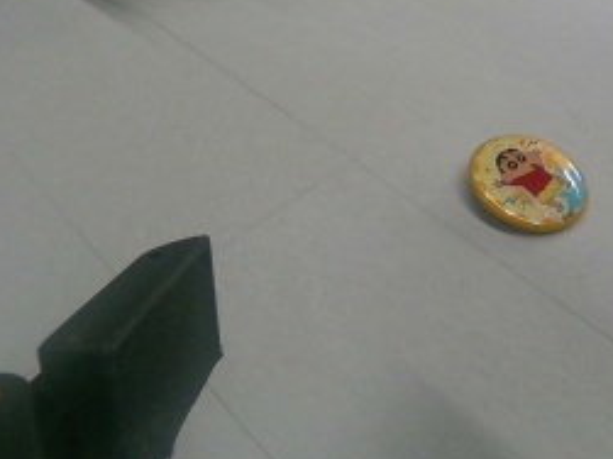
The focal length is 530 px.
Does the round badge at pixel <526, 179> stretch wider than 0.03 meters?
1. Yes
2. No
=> 1. Yes
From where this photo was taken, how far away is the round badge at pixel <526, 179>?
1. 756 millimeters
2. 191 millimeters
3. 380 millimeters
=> 2. 191 millimeters
